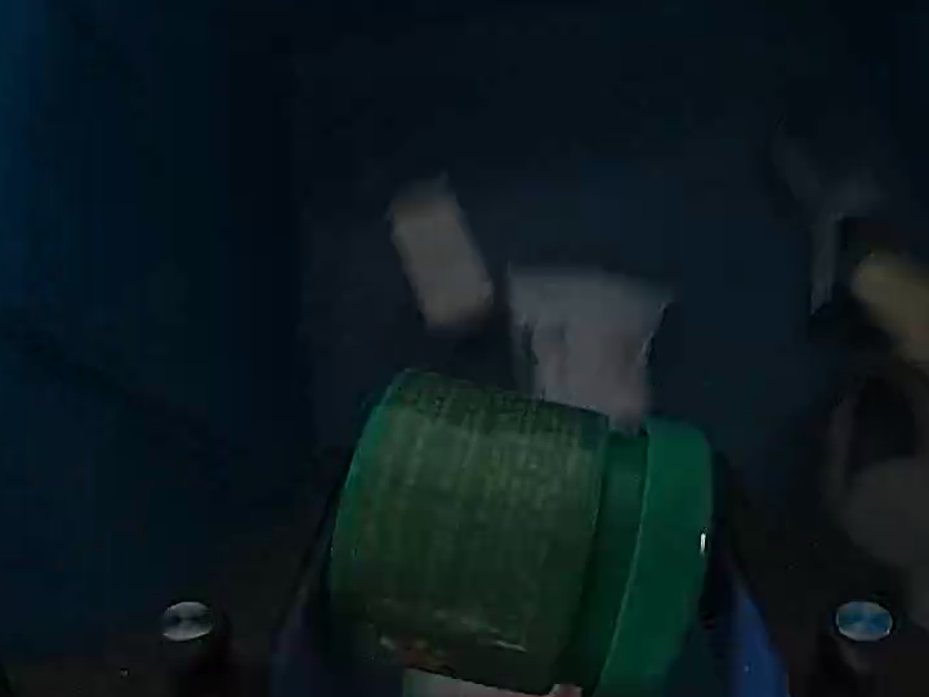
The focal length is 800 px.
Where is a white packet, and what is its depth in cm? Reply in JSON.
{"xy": [584, 335], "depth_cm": 35.3}
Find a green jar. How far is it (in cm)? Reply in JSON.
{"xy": [504, 531], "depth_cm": 9.0}
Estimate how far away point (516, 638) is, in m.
0.09
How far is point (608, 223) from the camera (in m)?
0.38
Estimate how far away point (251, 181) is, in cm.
34.7
